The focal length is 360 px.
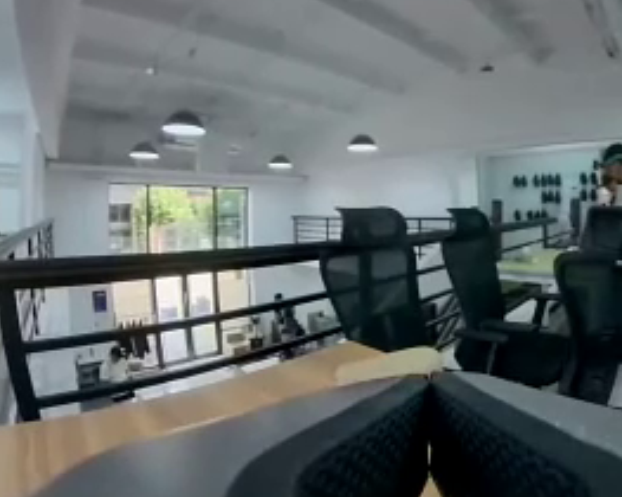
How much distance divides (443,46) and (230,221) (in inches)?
197.88

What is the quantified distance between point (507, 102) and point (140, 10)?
5.283 metres

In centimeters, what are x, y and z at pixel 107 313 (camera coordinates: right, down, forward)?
(-410.5, 135.1, 731.9)

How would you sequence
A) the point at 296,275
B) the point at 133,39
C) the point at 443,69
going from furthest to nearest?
the point at 296,275, the point at 443,69, the point at 133,39

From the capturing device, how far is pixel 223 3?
3.912 metres

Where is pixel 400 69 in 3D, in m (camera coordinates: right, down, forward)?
(1.411, -3.063, 5.513)

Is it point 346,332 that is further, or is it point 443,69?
point 443,69

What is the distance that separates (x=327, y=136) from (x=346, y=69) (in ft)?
5.785

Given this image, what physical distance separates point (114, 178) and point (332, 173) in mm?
4170

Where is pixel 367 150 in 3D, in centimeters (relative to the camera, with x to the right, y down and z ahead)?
(92.6, -168.2, 597.1)

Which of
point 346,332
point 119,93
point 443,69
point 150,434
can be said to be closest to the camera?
point 150,434

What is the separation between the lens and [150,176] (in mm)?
6905

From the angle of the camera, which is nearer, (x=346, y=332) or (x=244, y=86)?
(x=346, y=332)

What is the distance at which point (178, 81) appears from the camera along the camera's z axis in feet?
18.858

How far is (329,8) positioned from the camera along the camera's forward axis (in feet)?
12.519

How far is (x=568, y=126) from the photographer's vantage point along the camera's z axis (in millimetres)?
4065

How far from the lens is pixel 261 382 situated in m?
0.885

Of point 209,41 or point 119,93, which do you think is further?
point 119,93

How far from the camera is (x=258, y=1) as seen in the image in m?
3.818

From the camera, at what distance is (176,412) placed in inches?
29.41

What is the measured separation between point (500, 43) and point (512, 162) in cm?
191.6

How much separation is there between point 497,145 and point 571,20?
222.1cm

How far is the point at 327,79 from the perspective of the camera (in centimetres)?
575.5
